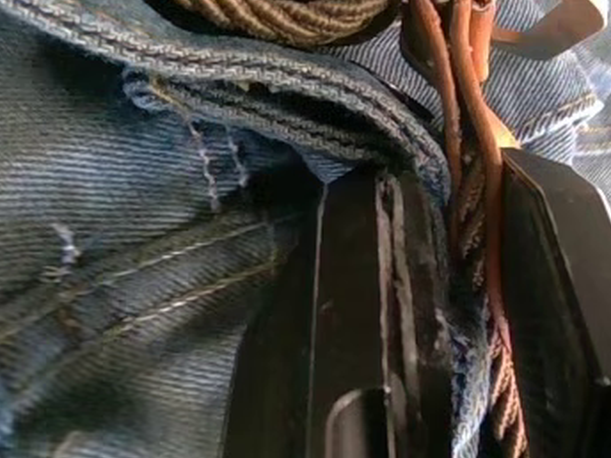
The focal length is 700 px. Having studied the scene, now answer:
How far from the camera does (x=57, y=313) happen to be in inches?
3.54

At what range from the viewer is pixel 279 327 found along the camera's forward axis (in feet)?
0.221

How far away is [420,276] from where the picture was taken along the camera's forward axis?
0.245 ft

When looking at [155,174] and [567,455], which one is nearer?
[567,455]

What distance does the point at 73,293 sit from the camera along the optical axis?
92 millimetres

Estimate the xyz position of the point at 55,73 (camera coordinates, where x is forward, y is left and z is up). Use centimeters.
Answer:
(9.6, 3.3, 2.1)

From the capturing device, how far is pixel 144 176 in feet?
0.329

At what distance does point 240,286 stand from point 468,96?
0.142 feet

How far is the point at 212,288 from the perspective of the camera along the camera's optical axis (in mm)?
103

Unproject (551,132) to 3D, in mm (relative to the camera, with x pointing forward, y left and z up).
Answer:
(130, -48, 19)

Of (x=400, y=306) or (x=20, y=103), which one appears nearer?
(x=400, y=306)

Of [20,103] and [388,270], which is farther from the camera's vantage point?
[20,103]

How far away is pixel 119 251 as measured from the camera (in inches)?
3.83

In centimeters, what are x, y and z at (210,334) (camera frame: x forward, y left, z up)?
(10.0, 1.3, -1.4)

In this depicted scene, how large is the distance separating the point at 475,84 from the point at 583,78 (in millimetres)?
59

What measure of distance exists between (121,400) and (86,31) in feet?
0.147

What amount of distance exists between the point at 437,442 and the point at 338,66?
0.045 metres

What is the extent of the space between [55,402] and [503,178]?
0.197ft

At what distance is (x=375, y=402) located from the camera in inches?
2.38

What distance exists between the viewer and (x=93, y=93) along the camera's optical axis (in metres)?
0.098

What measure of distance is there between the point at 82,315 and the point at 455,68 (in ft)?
0.186
